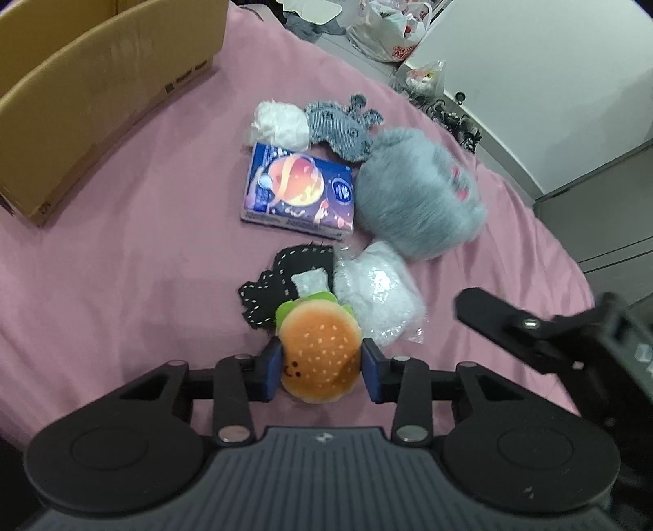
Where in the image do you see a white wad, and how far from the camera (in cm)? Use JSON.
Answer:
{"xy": [280, 125], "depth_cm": 18.5}

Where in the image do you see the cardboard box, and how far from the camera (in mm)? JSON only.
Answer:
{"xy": [94, 94], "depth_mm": 108}

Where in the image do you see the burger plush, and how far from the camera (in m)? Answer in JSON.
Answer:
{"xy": [320, 355], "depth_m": 0.133}

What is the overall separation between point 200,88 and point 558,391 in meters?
0.46

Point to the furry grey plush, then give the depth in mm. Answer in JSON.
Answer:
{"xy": [416, 196], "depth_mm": 170}

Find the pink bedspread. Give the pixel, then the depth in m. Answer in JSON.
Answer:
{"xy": [123, 266], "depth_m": 0.147}

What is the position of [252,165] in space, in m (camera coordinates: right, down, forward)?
(-0.044, -0.067, 0.176)

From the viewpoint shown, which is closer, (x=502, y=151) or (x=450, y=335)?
(x=450, y=335)

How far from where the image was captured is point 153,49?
0.12 m

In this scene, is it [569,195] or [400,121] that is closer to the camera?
[400,121]

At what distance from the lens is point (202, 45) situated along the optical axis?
162mm

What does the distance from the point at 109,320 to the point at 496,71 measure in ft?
4.31

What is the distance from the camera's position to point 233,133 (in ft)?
0.64

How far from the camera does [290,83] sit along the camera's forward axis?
8.88 inches

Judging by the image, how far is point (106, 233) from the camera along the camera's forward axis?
147mm

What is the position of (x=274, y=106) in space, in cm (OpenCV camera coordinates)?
(-3.4, -11.6, 18.7)

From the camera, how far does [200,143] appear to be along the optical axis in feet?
0.61

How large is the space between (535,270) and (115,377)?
375 mm

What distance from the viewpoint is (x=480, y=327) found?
0.11 metres

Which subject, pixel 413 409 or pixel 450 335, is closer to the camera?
pixel 413 409

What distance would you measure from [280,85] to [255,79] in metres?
0.02

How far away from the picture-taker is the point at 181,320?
0.15 metres

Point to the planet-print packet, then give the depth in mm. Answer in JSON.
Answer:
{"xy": [300, 192], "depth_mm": 183}
